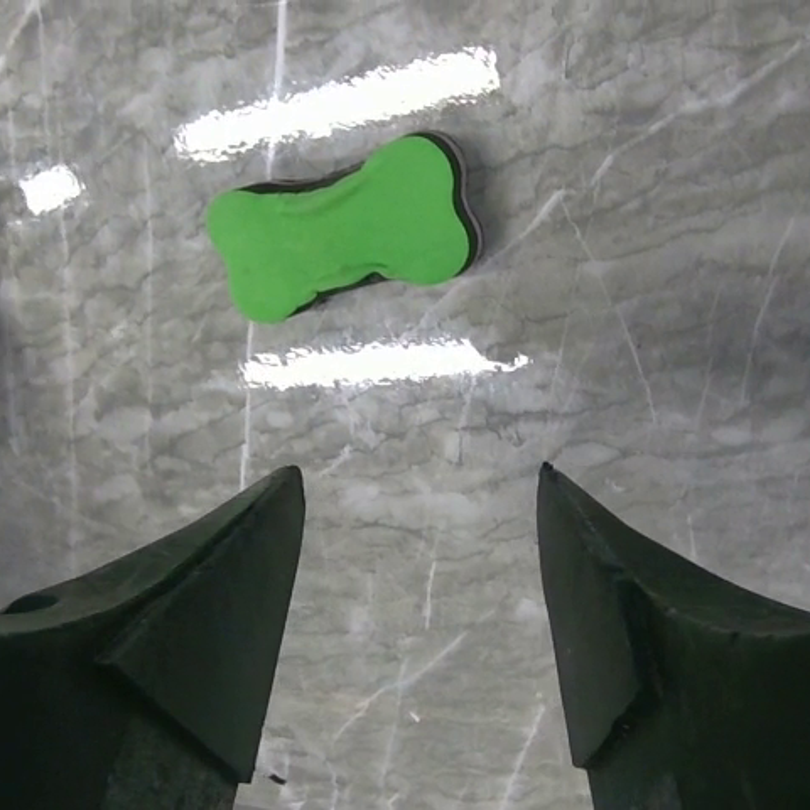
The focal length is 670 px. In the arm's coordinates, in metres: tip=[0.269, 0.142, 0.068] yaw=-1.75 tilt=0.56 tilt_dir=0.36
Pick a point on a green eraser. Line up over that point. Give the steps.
Green eraser: pixel (387, 218)
Where the gripper would land: (485, 390)
Gap right in the image ≈ -0.021 m
Gap up in the image ≈ 0.053 m
Image right, in the arm's axes = (cos(yaw), sin(yaw)) = (cos(-1.75), sin(-1.75)) = (-0.178, -0.984)
Image up, in the arm's axes = (-sin(yaw), cos(yaw)) = (0.984, -0.178)
Move = gap right · image right + gap up · image up = -0.021 · (-0.178, -0.984) + 0.053 · (0.984, -0.178) = (0.056, 0.011) m
Goal = tip + move = (0.269, 0.142) + (0.056, 0.011) = (0.325, 0.153) m
Distance to move = √(0.056² + 0.011²) = 0.057 m
Lined up before moving (within 0.02 m)? 0.057 ≥ 0.02, so no
